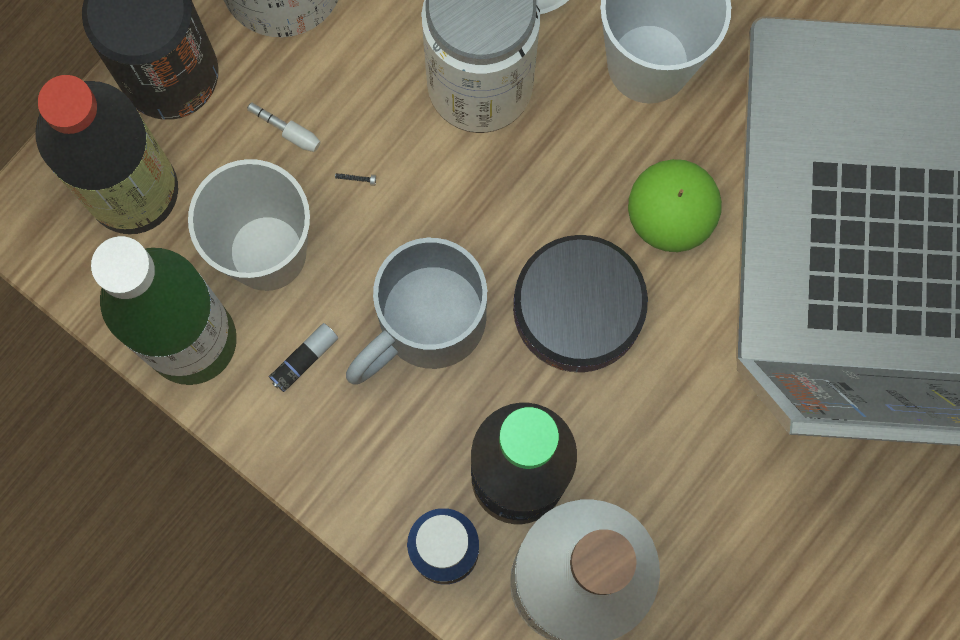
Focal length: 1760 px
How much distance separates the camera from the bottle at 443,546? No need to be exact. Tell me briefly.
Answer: 1010 millimeters from the camera.
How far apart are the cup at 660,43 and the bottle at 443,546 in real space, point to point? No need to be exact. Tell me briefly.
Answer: It's about 383 millimeters.
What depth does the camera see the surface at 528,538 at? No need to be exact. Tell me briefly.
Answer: It's 930 millimeters away.
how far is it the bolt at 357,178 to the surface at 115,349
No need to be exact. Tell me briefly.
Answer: I get 193 millimeters.
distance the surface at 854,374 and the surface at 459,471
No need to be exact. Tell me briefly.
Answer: My estimate is 256 millimeters.
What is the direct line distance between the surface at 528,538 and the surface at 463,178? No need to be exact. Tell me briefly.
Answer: Close to 314 millimeters.
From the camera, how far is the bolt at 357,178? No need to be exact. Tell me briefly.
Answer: It's roughly 1156 millimeters from the lens.
